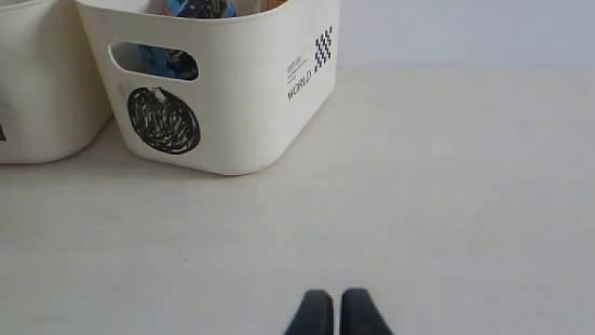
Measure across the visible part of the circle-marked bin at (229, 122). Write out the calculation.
Physical size ≈ 22.9 cm
Edge pixels: (97, 61), (335, 61)
Apparent size = 335 - 97 = 238 px
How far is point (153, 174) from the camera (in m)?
0.472
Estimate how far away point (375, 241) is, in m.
0.400
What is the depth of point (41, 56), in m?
0.428
